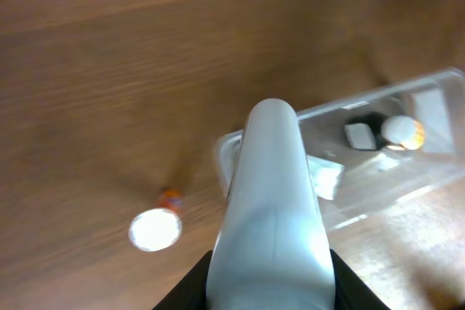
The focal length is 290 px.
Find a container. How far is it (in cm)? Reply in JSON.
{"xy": [389, 176], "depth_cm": 45.2}
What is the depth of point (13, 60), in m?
0.320
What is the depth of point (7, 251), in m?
0.326
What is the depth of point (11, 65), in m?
0.319
